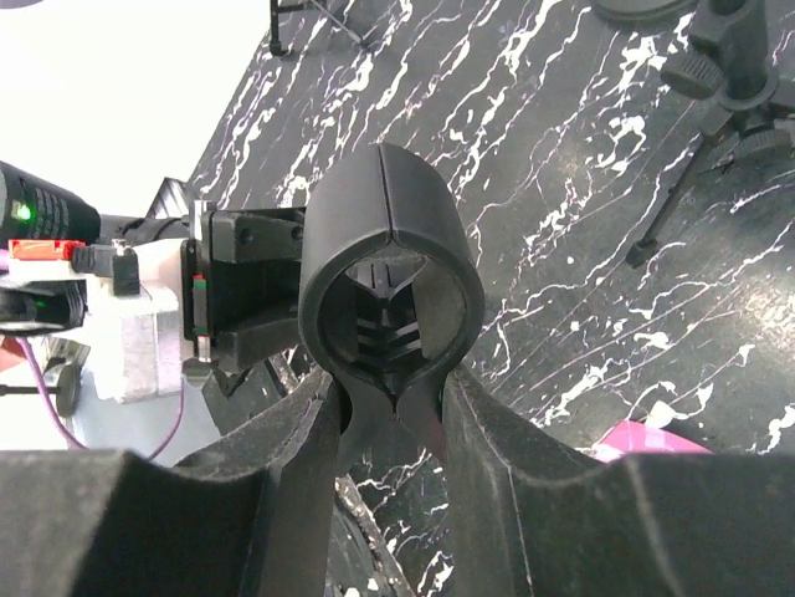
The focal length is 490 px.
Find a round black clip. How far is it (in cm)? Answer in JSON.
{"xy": [390, 299], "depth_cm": 16.4}
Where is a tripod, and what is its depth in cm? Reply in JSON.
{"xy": [727, 62], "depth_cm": 18.0}
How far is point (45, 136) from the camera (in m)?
0.67
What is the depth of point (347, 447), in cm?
14.9
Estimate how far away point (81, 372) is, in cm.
97.8
